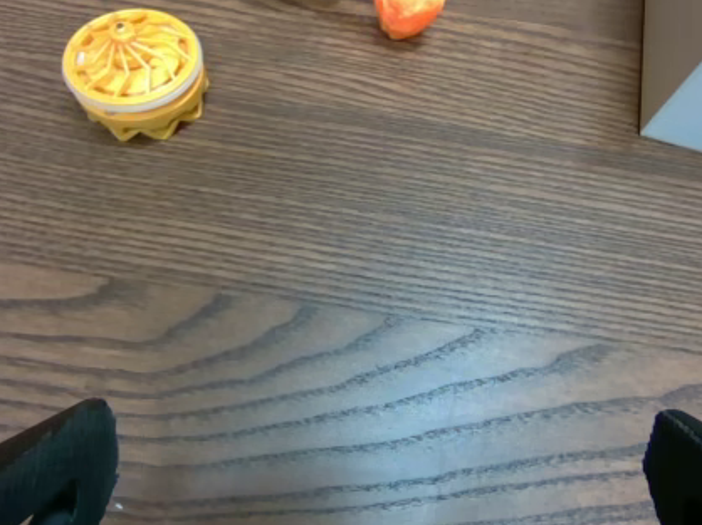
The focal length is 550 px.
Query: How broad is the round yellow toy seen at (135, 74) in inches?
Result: 2.0
